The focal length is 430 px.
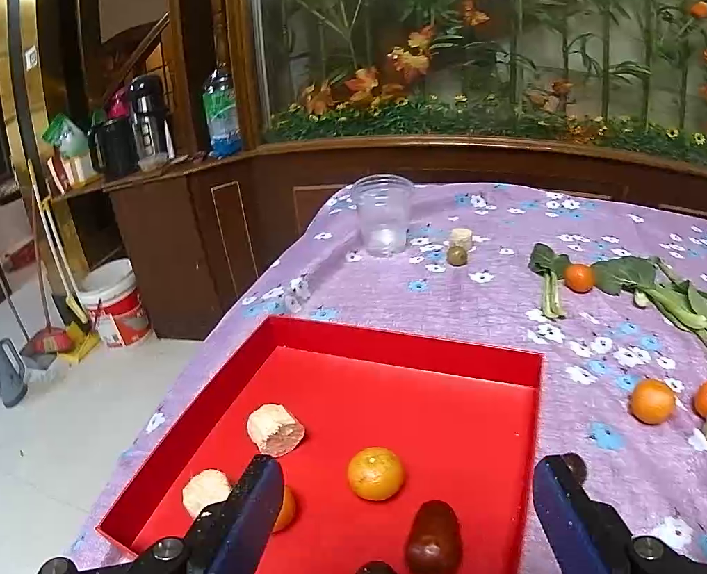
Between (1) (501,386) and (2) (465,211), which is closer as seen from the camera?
(1) (501,386)

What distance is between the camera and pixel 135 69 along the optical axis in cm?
161.6

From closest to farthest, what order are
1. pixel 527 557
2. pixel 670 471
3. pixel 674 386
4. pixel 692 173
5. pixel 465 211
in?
pixel 527 557 < pixel 670 471 < pixel 674 386 < pixel 465 211 < pixel 692 173

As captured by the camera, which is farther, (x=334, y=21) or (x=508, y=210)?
(x=334, y=21)

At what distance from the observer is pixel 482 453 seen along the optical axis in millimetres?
257

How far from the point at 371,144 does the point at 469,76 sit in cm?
39.4

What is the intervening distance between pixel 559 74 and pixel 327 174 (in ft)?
2.77

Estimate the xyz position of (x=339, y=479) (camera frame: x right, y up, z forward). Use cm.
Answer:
(-1.1, -12.2, 25.3)

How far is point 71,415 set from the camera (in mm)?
1415

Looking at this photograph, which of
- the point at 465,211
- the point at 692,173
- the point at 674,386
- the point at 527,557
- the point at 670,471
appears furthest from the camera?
the point at 692,173

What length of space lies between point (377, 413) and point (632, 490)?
0.19 m

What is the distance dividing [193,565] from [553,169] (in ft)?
4.60

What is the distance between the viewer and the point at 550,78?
1172 millimetres

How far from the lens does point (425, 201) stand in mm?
658

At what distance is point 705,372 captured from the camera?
0.28m

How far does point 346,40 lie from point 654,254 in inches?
46.67

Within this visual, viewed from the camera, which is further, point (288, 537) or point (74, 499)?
point (74, 499)

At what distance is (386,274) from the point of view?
0.49 m

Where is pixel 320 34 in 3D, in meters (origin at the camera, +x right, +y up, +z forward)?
(-0.139, 0.866, 1.277)

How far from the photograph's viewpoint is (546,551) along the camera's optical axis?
0.19 meters

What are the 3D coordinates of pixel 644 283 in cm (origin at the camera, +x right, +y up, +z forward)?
(32.3, 1.4, 40.1)

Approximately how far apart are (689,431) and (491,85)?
50.58 inches

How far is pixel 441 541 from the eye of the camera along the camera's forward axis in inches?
7.11
